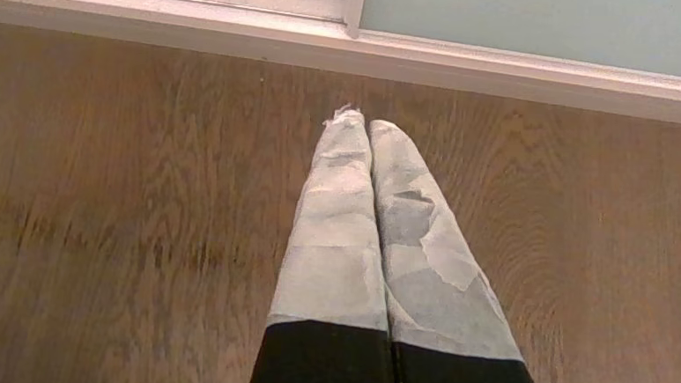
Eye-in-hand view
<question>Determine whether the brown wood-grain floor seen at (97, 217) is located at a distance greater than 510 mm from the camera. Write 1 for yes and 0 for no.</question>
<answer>1</answer>
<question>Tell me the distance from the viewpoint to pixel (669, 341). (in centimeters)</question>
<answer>72.0 cm, roughly.</answer>
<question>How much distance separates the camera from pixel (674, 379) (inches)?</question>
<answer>It's roughly 27.9 in from the lens.</answer>
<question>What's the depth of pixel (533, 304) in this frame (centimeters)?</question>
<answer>71.5 cm from the camera.</answer>
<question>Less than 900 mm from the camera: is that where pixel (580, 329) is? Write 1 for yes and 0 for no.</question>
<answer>1</answer>
